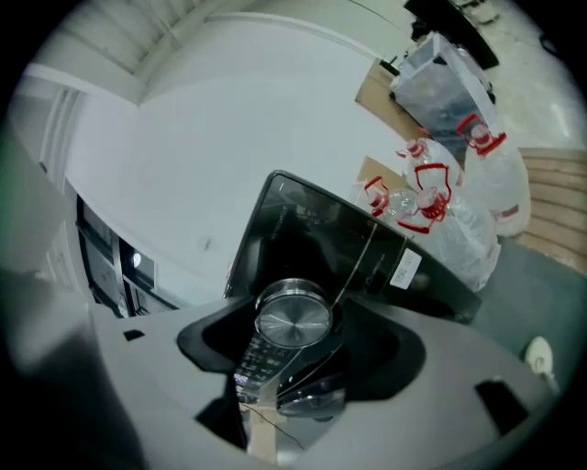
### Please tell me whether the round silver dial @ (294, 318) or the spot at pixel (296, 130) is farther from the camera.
the spot at pixel (296, 130)

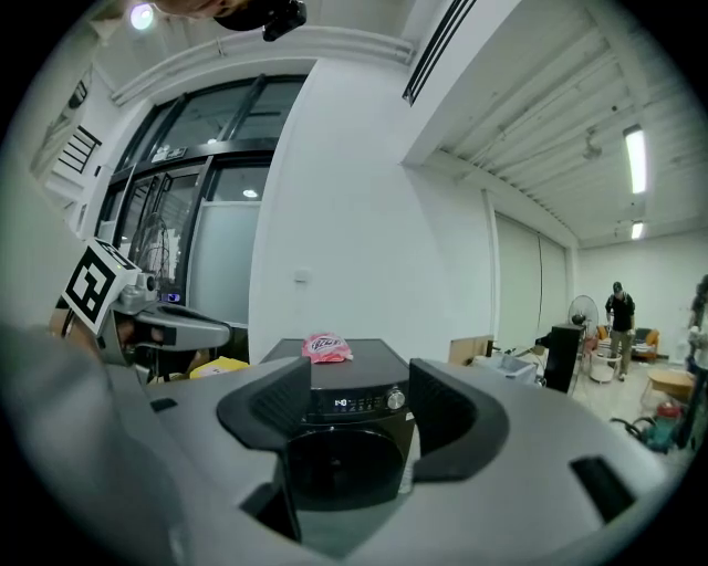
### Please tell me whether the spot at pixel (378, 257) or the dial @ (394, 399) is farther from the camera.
the spot at pixel (378, 257)

